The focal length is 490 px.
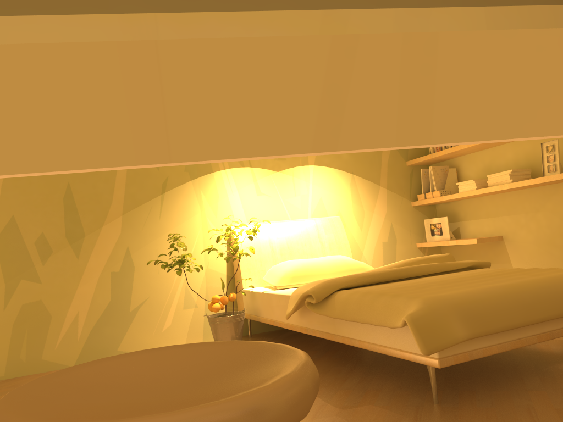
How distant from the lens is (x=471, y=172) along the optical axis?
14.5 feet

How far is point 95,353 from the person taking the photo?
3.44 m

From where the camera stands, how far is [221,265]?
3880 mm

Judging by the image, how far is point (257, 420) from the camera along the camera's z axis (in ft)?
1.36

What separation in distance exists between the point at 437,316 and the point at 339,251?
237 cm

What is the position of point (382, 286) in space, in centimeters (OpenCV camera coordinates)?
(51, 38, 246)

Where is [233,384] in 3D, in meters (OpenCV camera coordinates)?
(-0.05, 0.19, 0.52)

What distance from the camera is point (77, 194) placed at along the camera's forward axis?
350cm

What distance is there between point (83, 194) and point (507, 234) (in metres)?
3.40

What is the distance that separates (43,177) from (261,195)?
165 centimetres

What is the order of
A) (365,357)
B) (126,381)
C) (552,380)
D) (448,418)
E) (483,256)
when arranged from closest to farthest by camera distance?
(126,381) < (448,418) < (552,380) < (365,357) < (483,256)

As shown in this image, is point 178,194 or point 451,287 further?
point 178,194

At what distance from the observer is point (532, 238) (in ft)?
12.8

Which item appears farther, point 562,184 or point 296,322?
point 562,184

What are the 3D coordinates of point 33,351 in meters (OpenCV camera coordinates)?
(-1.67, 0.95, 3.28)

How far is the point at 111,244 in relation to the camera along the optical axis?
3.56m

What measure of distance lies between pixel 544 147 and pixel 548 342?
156 centimetres

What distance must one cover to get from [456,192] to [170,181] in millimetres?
2580

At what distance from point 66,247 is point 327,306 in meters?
2.04

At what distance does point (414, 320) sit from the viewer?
1.76 m

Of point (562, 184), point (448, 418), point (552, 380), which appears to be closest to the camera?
point (448, 418)

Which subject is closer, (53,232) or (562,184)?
(53,232)

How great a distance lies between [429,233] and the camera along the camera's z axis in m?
4.61
